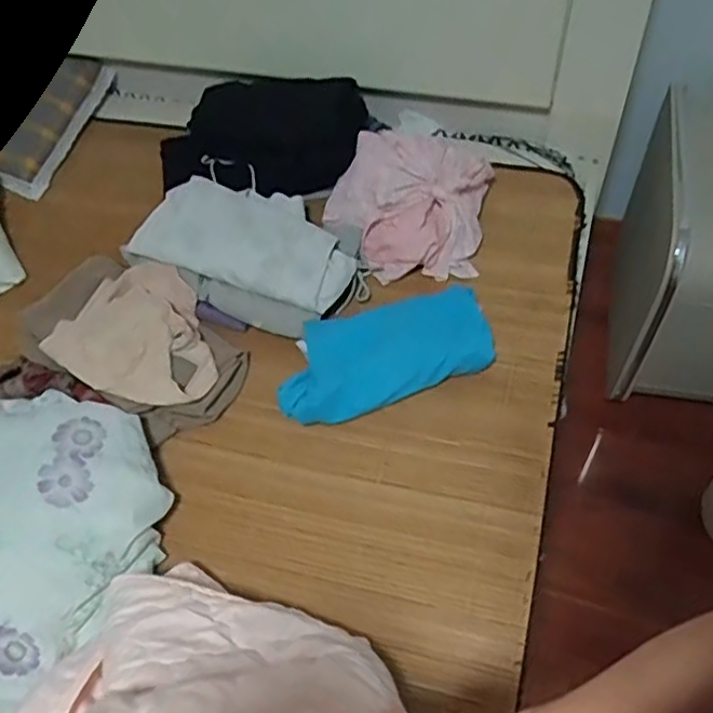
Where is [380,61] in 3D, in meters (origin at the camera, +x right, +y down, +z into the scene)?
(0.046, -0.555, 1.279)

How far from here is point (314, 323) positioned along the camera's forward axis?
1005 millimetres

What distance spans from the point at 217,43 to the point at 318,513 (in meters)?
1.025

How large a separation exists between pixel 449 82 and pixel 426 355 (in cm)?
54.9

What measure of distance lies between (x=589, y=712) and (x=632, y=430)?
3.459 ft

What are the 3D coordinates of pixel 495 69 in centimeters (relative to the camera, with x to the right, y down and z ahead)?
(23.2, -48.0, 113.8)

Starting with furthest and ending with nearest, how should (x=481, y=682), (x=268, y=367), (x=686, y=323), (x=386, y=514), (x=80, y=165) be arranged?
1. (x=80, y=165)
2. (x=686, y=323)
3. (x=268, y=367)
4. (x=386, y=514)
5. (x=481, y=682)

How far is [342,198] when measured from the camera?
111.1 centimetres

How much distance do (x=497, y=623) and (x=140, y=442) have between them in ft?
1.683

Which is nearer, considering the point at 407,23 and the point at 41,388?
the point at 41,388

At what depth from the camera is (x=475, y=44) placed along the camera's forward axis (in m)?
1.126

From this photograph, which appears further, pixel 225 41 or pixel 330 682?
pixel 225 41

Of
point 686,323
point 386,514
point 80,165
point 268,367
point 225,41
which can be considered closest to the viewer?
point 386,514

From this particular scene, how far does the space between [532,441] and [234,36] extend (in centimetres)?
101.5

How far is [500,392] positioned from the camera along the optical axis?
974 millimetres

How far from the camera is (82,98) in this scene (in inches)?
51.59

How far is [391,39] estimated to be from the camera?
4.005ft

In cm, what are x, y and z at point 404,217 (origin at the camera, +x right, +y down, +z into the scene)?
(7.7, -22.2, 108.6)

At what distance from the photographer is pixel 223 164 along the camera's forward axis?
1159 mm

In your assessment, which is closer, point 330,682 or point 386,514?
point 330,682

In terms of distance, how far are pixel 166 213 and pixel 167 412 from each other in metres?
0.318

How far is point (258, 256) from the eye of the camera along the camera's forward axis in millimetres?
1041

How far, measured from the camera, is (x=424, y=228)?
1.086 m
